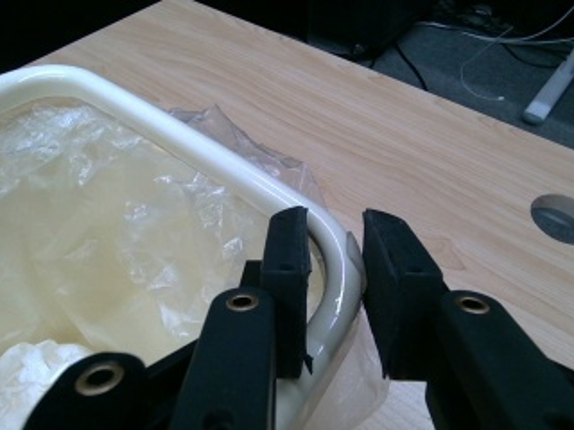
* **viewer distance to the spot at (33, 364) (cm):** 20.4
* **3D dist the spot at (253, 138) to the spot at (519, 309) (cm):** 25.3
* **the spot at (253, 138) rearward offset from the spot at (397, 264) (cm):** 29.0
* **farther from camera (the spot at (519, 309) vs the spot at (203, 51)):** spot at (203, 51)
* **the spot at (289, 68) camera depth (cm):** 43.2
